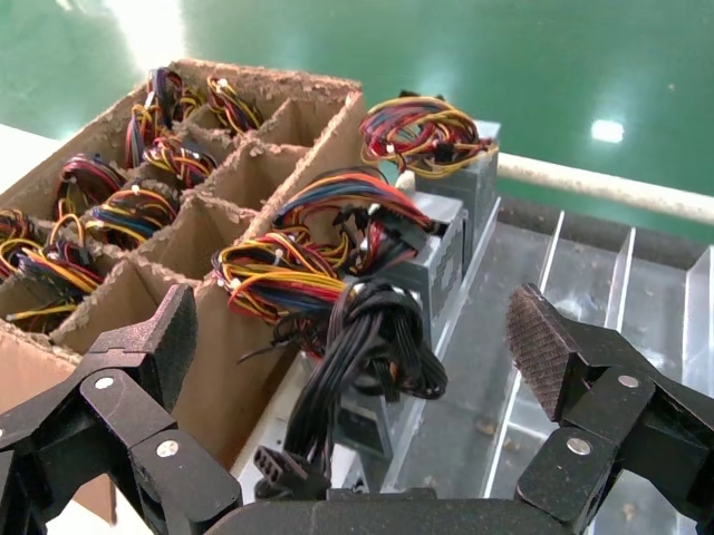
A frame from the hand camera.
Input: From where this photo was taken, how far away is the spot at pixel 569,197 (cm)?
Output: Roughly 64.5 centimeters.
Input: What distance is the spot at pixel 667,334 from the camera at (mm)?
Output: 526 millimeters from the camera.
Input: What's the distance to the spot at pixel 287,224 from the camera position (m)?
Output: Depth: 0.401 meters.
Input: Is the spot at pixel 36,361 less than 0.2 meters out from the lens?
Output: No
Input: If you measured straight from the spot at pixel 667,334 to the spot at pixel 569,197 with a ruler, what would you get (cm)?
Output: About 20.5 centimeters.
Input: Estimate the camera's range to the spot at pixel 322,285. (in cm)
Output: That's 32.3 centimeters.
